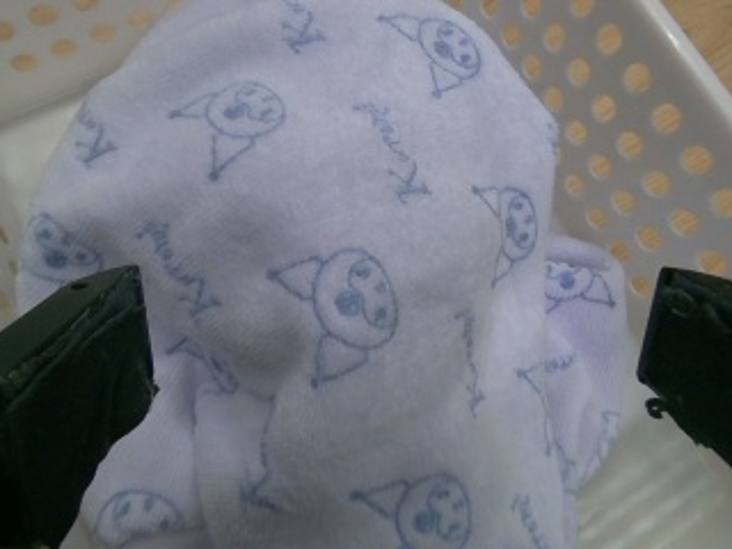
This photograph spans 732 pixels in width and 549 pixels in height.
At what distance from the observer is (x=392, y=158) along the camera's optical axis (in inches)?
4.53

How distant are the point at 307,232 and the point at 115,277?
1.59 inches

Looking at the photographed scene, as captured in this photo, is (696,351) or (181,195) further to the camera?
(181,195)

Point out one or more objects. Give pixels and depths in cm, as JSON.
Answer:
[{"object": "cloth", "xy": [339, 284], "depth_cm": 10.4}]

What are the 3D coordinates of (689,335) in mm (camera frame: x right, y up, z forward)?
(51, -10, 81)

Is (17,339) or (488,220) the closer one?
(17,339)

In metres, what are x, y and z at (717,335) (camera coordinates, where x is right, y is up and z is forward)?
(0.053, -0.009, 0.077)

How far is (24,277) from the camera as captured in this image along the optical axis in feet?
0.399

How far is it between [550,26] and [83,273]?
0.168 metres

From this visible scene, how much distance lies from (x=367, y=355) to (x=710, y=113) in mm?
119

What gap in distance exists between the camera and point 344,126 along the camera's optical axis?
0.114 metres

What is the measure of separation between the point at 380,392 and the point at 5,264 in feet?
0.441

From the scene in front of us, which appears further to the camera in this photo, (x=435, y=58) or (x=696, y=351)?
(x=435, y=58)

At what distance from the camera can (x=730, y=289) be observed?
7.8 centimetres

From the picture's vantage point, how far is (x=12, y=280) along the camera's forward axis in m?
0.156

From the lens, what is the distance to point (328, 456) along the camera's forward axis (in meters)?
0.104

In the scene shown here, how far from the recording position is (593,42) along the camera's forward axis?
0.162 meters

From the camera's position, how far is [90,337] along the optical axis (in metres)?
0.069
